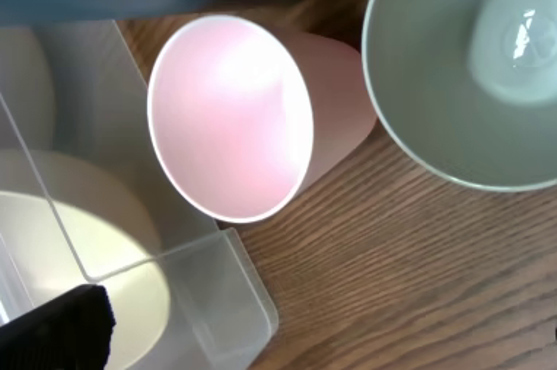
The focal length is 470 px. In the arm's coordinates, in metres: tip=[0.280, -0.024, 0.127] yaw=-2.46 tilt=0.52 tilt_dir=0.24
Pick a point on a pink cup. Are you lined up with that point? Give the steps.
Pink cup: pixel (263, 112)
Spot straight below the gripper: (469, 160)
Error right in the picture ≈ -0.090 m
Error up in the picture ≈ 0.020 m
Picture right, in the arm's axes = (cos(yaw), sin(yaw)) = (cos(-2.46), sin(-2.46)) = (-0.777, -0.630)
Picture up, in the arm's axes = (-sin(yaw), cos(yaw)) = (0.630, -0.777)
Move = error right × picture right + error up × picture up = -0.090 × (-0.777, -0.630) + 0.020 × (0.630, -0.777) = (0.083, 0.041) m
Goal = tip + move = (0.280, -0.024) + (0.083, 0.041) = (0.363, 0.017) m
Length of the move = √(0.083² + 0.041²) = 0.093 m
Lined up (within 0.02 m)? 0.093 ≥ 0.02, so no
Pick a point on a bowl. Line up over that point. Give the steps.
Bowl: pixel (518, 40)
Spot straight below the gripper: (469, 160)
Error right in the picture ≈ 0.016 m
Error up in the picture ≈ 0.054 m
Picture right, in the arm's axes = (cos(yaw), sin(yaw)) = (cos(-2.46), sin(-2.46)) = (-0.777, -0.630)
Picture up, in the arm's axes = (-sin(yaw), cos(yaw)) = (0.630, -0.777)
Move = error right × picture right + error up × picture up = 0.016 × (-0.777, -0.630) + 0.054 × (0.630, -0.777) = (0.022, -0.052) m
Goal = tip + move = (0.280, -0.024) + (0.022, -0.052) = (0.302, -0.076) m
Length of the move = √(0.022² + (-0.052)²) = 0.056 m
Lined up before the move (within 0.02 m)? 0.056 ≥ 0.02, so no
